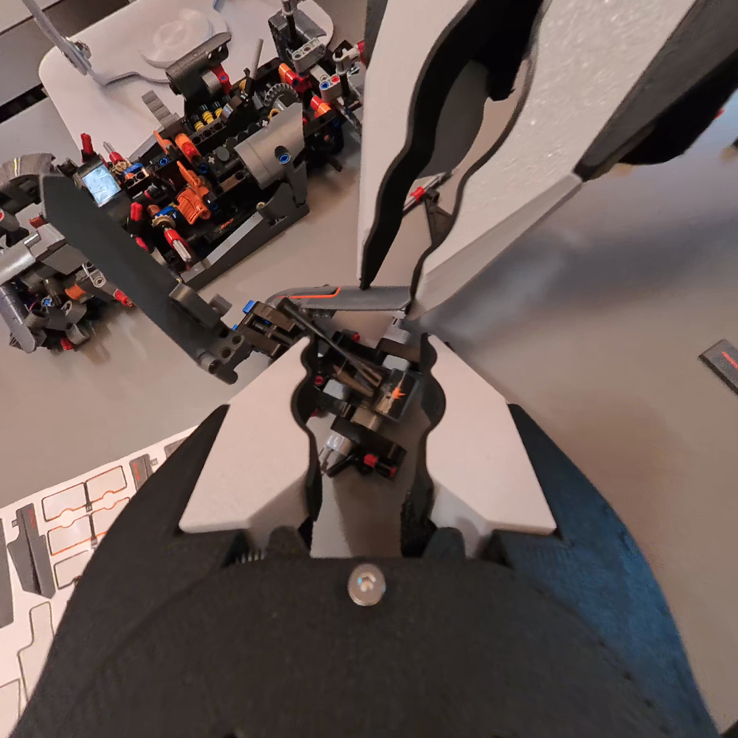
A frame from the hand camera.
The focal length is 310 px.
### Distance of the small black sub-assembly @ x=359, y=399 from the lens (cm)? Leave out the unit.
15.4

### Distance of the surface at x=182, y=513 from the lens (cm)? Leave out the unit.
6.3

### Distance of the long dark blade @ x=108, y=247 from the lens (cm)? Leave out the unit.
9.7

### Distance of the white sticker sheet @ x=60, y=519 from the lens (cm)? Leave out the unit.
17.7

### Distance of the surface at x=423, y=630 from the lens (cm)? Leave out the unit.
4.4

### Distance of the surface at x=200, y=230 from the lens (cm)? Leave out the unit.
20.6

